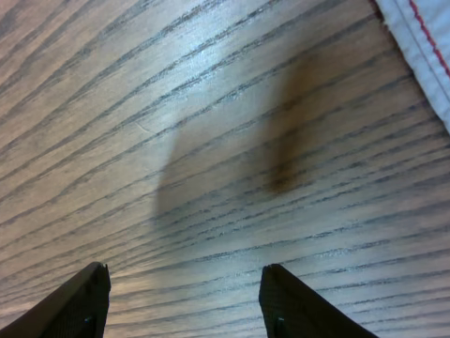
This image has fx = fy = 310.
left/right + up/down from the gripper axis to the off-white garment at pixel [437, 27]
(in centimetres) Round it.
right 7 centimetres and up 7 centimetres

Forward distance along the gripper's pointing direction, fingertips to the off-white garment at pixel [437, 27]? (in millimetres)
19 millimetres

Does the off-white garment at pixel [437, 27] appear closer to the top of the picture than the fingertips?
yes

